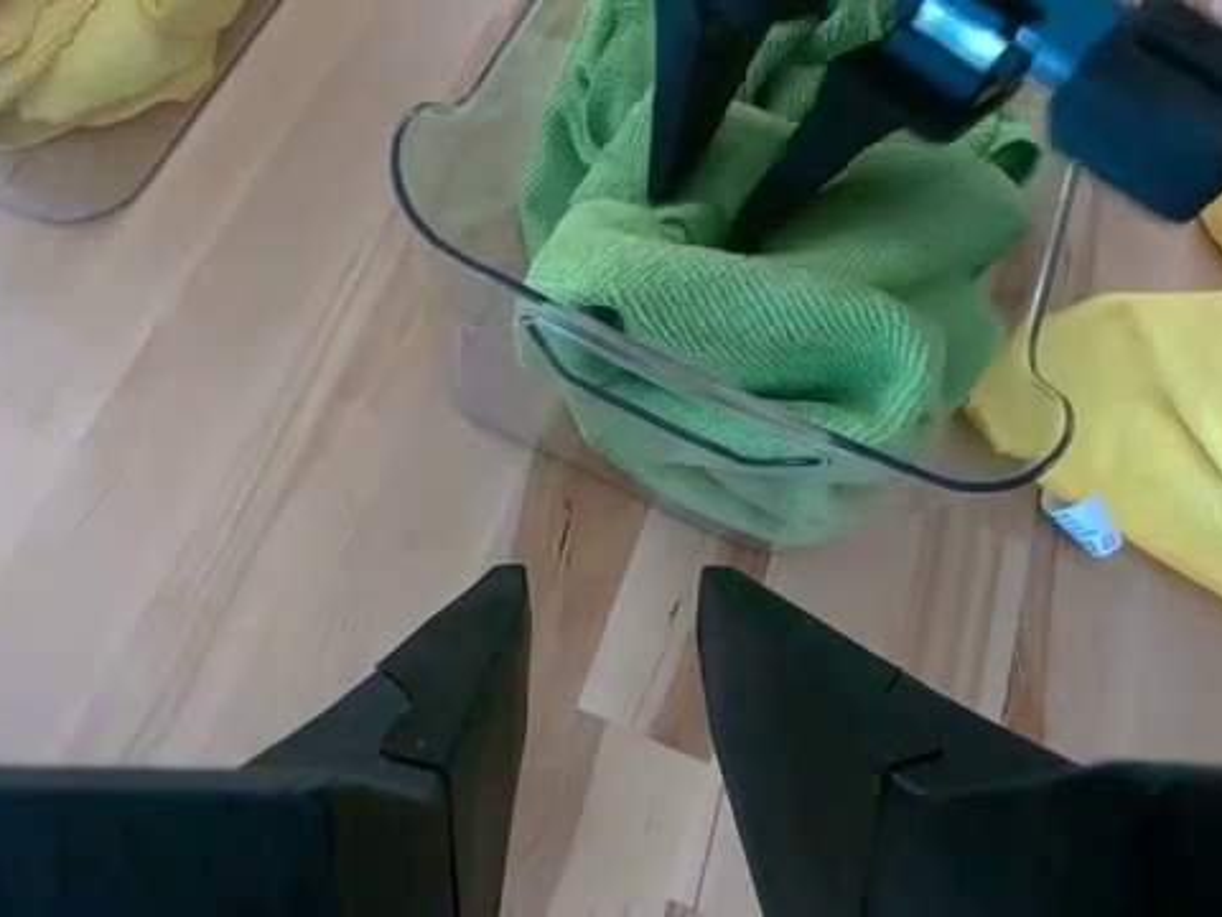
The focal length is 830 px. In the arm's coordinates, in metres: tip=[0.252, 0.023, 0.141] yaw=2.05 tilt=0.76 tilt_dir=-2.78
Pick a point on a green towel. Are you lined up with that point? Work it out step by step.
Green towel: pixel (843, 322)
Going straight down, the gripper lands at: (531, 725)
Offset right in the image ≈ 0.055 m
Offset up in the image ≈ 0.069 m
Image right, in the arm's axes = (cos(yaw), sin(yaw)) = (cos(2.05), sin(2.05)) = (-0.461, 0.887)
Image up, in the arm's axes = (-sin(yaw), cos(yaw)) = (-0.887, -0.461)
Move = offset right · image right + offset up · image up = 0.055 · (-0.461, 0.887) + 0.069 · (-0.887, -0.461) = (-0.087, 0.017) m
Goal = tip + move = (0.252, 0.023) + (-0.087, 0.017) = (0.165, 0.040) m
Distance to move = √((-0.087)² + 0.017²) = 0.089 m
Lined up (within 0.02 m)? 0.089 ≥ 0.02, so no
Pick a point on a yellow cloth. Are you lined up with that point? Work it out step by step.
Yellow cloth: pixel (19, 67)
Going straight down, the gripper lands at: (531, 725)
Offset right in the image ≈ -0.166 m
Offset up in the image ≈ 0.190 m
Image right, in the arm's axes = (cos(yaw), sin(yaw)) = (cos(2.05), sin(2.05)) = (-0.461, 0.887)
Image up, in the arm's axes = (-sin(yaw), cos(yaw)) = (-0.887, -0.461)
Move = offset right · image right + offset up · image up = -0.166 · (-0.461, 0.887) + 0.190 · (-0.887, -0.461) = (-0.092, -0.235) m
Goal = tip + move = (0.252, 0.023) + (-0.092, -0.235) = (0.160, -0.212) m
Distance to move = √((-0.092)² + (-0.235)²) = 0.252 m
Lined up (within 0.02 m)? 0.252 ≥ 0.02, so no
